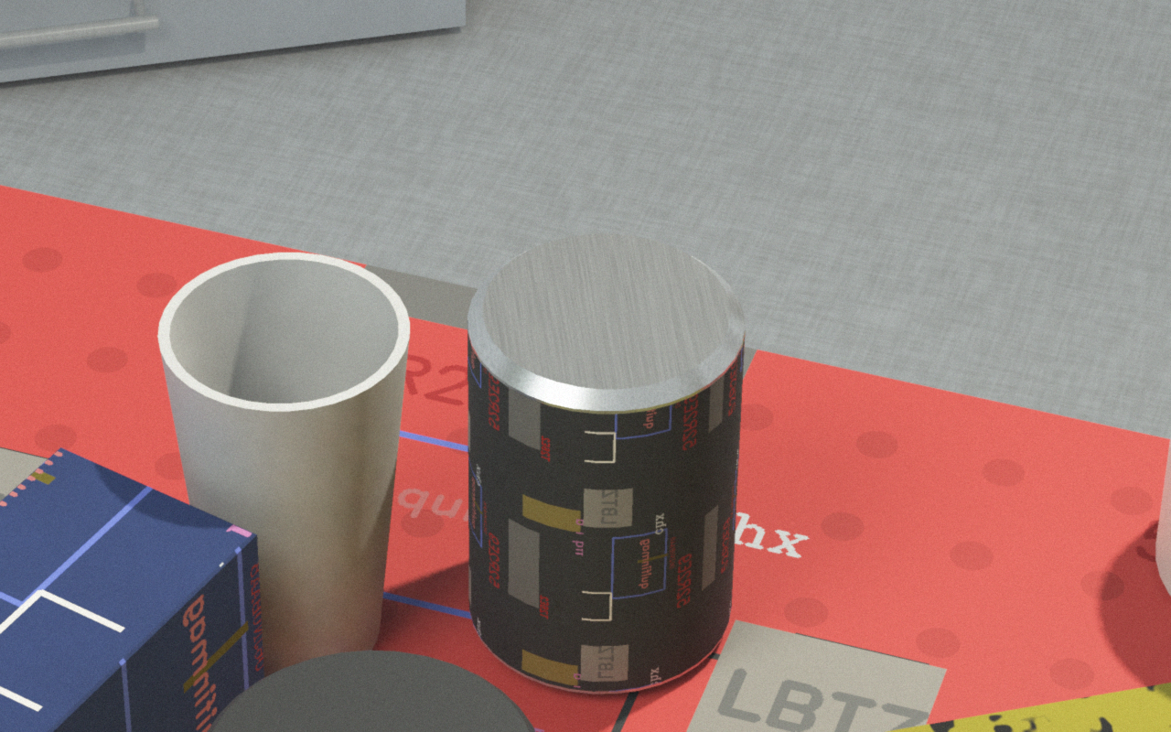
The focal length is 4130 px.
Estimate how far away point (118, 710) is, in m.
1.047
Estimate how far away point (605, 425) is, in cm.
107.5
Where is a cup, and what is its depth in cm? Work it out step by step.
Position in the image: (295, 451)
Endpoints: (184, 480), (398, 440)
Apparent size = sqrt((398 - 184)^2 + (480 - 440)^2) = 218 px
Actual size: about 5.8 cm
Distance = focal length * actual size / apparent size = 4130 * 5.8 / 218 = 109.9 cm
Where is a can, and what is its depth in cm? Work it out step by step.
Position in the image: (603, 461)
Endpoints: (606, 234), (606, 694)
Apparent size = 694 - 234 = 460 px
Actual size: about 12.7 cm
Distance = focal length * actual size / apparent size = 4130 * 12.7 / 460 = 114.0 cm
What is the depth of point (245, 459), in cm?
108.2
